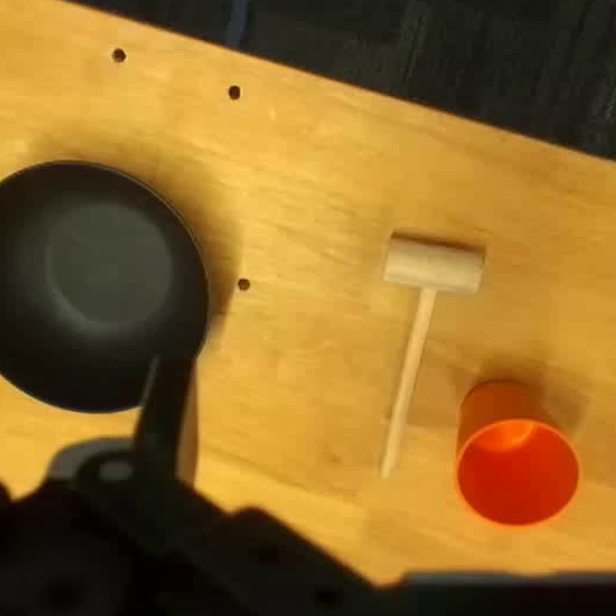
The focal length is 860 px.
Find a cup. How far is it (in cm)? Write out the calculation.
Location: (515, 454)
Edges: (517, 382), (517, 526)
Apparent size = 526 - 382 = 144 px
Real size: about 9.6 cm
Depth = focal length * real size / apparent size = 860 * 9.6 / 144 = 57.3 cm
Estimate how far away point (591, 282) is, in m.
0.58
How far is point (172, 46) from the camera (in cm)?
56.4
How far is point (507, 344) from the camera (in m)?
0.60
